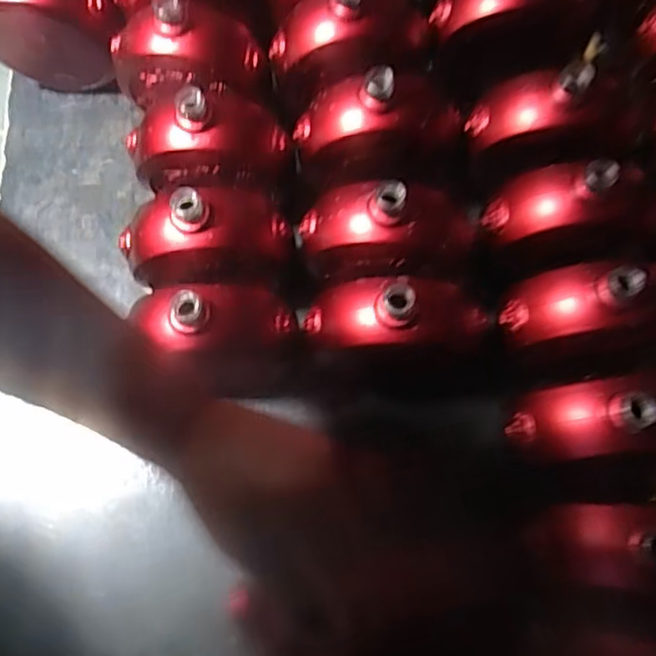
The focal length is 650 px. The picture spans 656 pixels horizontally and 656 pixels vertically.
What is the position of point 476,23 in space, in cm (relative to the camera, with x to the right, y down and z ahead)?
(12.5, -25.6, 54.5)

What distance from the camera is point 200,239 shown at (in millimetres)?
491

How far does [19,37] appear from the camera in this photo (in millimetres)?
602

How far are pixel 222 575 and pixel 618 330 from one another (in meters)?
0.378

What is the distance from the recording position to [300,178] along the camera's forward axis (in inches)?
26.51

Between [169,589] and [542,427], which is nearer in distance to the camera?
[542,427]

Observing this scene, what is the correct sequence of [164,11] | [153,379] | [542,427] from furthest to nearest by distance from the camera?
[164,11], [542,427], [153,379]

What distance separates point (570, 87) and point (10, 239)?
0.400 m

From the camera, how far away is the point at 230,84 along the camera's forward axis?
1.833 ft

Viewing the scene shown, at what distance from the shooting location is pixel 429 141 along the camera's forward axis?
1.773 feet

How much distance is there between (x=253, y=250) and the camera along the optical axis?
51.6 cm

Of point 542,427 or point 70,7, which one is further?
point 70,7

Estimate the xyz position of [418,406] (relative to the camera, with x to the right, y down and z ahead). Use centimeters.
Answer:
(8.0, 7.0, 57.5)

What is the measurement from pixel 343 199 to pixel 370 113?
7.2 centimetres

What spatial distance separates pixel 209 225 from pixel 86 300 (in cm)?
18.6

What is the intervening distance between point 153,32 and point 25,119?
0.230m

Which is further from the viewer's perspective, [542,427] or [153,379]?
[542,427]

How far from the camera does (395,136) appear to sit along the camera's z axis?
0.518m

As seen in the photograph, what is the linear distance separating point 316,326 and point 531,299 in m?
0.162

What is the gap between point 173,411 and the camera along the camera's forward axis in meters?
0.326

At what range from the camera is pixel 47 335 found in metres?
0.303

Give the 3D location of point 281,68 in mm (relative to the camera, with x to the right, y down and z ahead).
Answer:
(-41, -227, 569)

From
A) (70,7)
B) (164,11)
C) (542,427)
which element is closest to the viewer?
(542,427)
